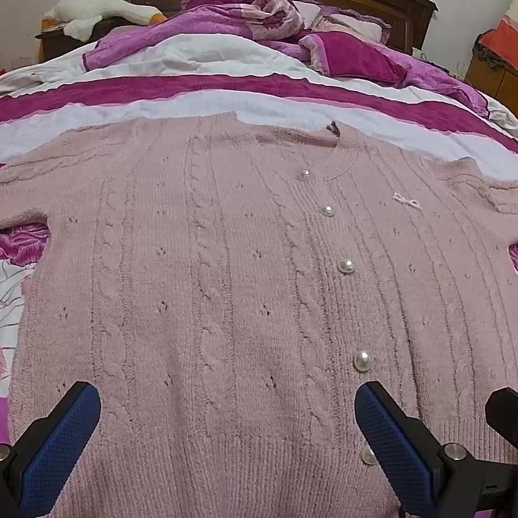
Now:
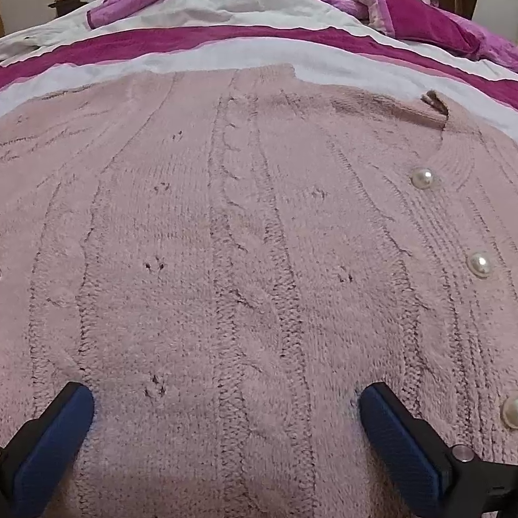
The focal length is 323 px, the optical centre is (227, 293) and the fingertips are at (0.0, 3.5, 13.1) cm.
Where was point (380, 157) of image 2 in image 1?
[280, 166]
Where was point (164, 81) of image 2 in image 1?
[154, 125]
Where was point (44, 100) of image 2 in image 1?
[78, 132]
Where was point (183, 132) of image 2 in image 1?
[169, 157]
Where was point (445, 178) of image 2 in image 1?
[319, 174]
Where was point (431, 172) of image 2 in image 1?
[309, 171]
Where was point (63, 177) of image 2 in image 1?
[105, 177]
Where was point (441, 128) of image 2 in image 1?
[333, 146]
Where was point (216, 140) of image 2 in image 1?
[187, 162]
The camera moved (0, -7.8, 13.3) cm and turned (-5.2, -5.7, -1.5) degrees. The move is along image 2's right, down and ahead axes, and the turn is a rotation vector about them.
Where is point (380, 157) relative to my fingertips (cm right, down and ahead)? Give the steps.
Same point in image 1: (280, 166)
Lens distortion: too large to triangulate
Depth by eye ≈ 16.2 cm
Right of the camera ≈ 8.9 cm
Down from the camera ≈ -8.0 cm
Offset = (right, down, depth) - fingertips = (8.9, -8.0, 16.2) - (0.0, 3.5, 13.1) = (8.9, -11.5, 3.1) cm
Is that point where the fingertips would close? no
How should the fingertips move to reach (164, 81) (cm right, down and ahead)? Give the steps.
Same point in image 1: (154, 125)
Lens distortion: large, but it has little effect on this depth
Without the rotation = (154, 125) rotated by (5.2, 5.7, 1.5) degrees = (189, 88)
Shift in x = 189 - 164 = 25 px
Pixels from centre = 189 - 227 = -38 px
Depth = (focal length × move right - pixels from centre × move ahead) / shift = (323 × 0 - (-38) × 13.3) / 25 = (0 - (-505.4)) / 25 = 505.4 / 25 = 20.2 cm
Right of the camera ≈ -4.8 cm
Down from the camera ≈ -15.9 cm
Offset = (right, down, depth) - fingertips = (-4.8, -15.9, 20.2) - (0.0, 3.5, 13.1) = (-4.8, -19.4, 7.1) cm
Is that point where the fingertips would close? no
